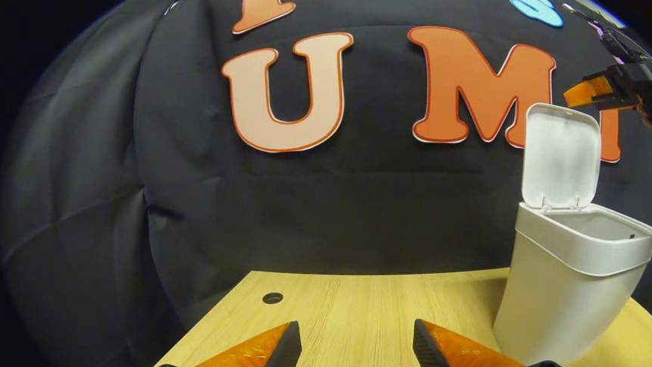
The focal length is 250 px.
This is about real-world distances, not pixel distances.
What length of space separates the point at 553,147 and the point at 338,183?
427mm

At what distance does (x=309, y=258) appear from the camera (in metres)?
0.582

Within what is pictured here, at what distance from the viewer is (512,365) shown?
51 millimetres

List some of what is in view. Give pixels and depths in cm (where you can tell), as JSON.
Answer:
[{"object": "desk", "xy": [357, 323], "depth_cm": 42.7}, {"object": "bin", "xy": [573, 285]}]

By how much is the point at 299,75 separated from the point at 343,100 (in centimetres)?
11.3

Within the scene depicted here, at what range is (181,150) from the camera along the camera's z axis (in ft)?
1.679

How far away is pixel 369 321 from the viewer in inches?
16.83

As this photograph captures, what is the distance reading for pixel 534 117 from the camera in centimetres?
27.0

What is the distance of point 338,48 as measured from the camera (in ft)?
1.412

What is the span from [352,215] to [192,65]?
0.600m

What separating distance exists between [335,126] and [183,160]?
36.9 cm

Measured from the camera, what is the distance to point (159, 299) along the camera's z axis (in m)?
0.475

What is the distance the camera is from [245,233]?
57.8 centimetres

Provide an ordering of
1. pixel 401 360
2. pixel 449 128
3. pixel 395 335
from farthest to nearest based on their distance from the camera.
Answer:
pixel 449 128
pixel 395 335
pixel 401 360

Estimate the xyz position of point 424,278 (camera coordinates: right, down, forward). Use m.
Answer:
(0.257, 0.279, 0.553)

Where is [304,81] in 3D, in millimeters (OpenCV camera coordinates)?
(-50, -241, 464)

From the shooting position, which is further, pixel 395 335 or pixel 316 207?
pixel 316 207

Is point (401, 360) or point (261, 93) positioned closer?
point (401, 360)
